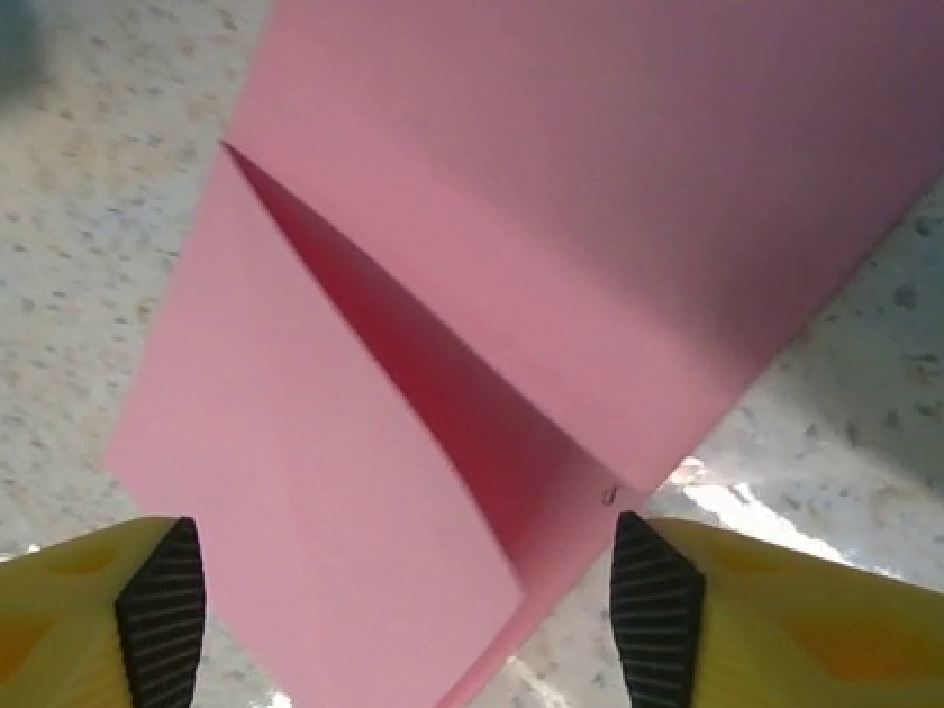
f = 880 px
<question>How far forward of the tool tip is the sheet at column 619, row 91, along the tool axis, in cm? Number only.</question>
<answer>4</answer>
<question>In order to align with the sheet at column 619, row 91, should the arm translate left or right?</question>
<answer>right</answer>
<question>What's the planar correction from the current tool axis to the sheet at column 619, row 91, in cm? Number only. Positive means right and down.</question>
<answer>[3, -4]</answer>
